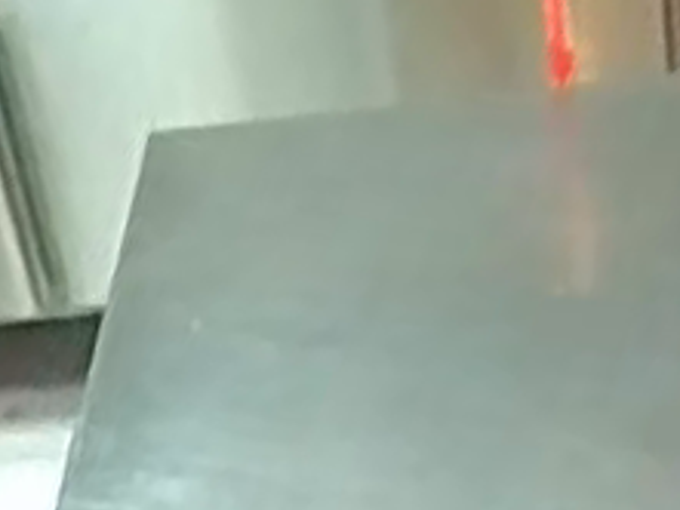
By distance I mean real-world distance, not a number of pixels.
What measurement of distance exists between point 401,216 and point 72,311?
146.0 cm

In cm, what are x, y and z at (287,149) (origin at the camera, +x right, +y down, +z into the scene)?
(-2.8, -5.6, 104.8)

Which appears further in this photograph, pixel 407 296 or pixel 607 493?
pixel 407 296

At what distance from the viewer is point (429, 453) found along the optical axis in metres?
0.795

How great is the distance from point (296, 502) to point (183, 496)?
0.047 meters

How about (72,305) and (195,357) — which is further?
(72,305)

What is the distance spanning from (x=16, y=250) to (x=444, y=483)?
1634 millimetres

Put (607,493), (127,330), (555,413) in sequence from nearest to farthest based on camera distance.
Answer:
1. (607,493)
2. (555,413)
3. (127,330)

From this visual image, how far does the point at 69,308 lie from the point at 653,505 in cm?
173.6

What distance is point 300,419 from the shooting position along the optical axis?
832mm

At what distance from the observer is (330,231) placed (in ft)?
3.255

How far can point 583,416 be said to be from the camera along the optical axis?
0.807 metres

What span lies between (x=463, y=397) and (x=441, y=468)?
74 millimetres

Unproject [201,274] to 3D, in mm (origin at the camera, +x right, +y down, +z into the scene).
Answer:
(-67, 10, 949)

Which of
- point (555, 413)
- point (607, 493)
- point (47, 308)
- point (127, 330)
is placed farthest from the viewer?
point (47, 308)

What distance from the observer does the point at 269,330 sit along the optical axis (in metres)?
0.916

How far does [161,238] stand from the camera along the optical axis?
98.3 centimetres

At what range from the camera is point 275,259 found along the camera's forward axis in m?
0.965

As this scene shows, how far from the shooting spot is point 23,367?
249.1 cm

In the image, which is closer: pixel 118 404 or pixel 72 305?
pixel 118 404

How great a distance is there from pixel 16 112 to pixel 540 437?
150.3cm

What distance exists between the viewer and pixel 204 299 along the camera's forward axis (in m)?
0.933

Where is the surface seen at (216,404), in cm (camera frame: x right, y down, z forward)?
(-5.4, 6.5, 85.6)
